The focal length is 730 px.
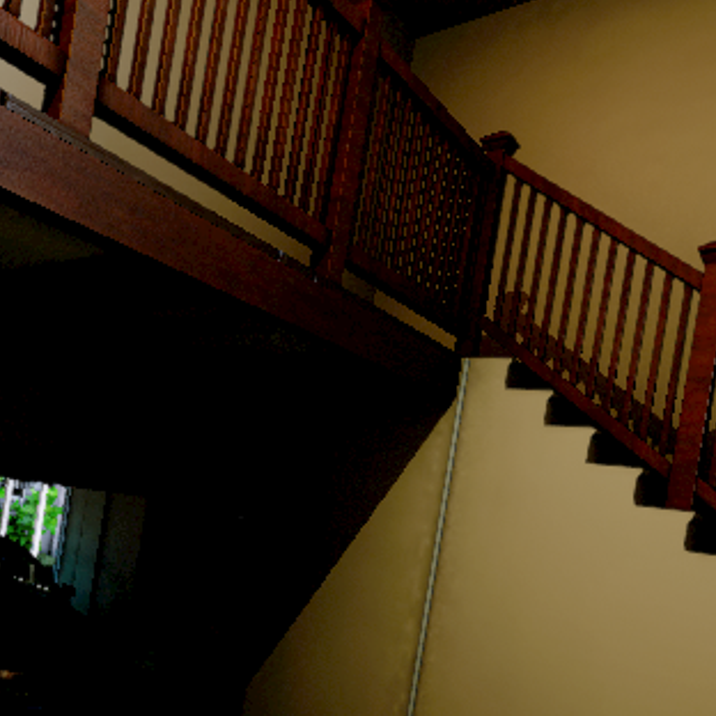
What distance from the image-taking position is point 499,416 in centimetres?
350

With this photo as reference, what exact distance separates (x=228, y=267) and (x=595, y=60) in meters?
3.95

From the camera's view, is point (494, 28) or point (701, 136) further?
point (494, 28)

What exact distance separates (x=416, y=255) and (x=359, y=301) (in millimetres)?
541

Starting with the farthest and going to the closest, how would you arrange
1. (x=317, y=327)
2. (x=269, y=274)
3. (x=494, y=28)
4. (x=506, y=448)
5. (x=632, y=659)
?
(x=494, y=28) → (x=506, y=448) → (x=632, y=659) → (x=317, y=327) → (x=269, y=274)

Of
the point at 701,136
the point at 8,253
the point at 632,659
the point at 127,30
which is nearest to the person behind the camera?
the point at 8,253

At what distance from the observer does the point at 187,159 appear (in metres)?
2.18

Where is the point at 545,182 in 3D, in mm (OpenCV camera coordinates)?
(790, -735, 3773)

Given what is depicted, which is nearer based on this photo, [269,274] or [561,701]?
[269,274]

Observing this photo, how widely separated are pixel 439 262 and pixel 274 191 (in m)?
1.18

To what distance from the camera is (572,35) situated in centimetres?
561

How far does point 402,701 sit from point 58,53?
2.94 m

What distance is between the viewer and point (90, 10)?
189 cm

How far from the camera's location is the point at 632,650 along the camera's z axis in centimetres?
296

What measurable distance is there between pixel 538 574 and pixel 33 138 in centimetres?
256

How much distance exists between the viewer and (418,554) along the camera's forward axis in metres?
3.50

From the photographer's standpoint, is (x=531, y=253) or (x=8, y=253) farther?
(x=531, y=253)

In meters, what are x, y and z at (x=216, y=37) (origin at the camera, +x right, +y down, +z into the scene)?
(-0.43, -0.90, 2.32)

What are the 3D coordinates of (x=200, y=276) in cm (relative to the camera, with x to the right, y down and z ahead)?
(-47, -23, 219)

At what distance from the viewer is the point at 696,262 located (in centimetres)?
479

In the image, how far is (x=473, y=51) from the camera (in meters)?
5.98

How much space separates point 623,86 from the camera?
5.32 m

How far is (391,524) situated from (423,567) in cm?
27
